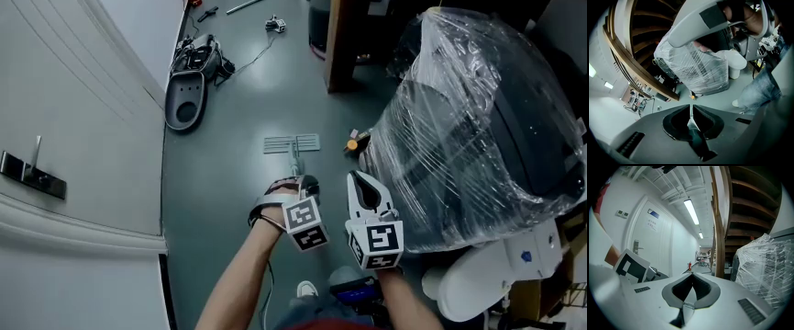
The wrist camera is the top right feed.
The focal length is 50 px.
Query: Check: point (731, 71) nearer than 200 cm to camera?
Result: Yes
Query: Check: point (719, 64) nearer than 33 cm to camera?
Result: No
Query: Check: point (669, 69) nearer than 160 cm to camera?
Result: Yes
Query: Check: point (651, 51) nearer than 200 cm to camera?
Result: Yes
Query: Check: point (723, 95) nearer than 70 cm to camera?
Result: No
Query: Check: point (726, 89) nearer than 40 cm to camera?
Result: No
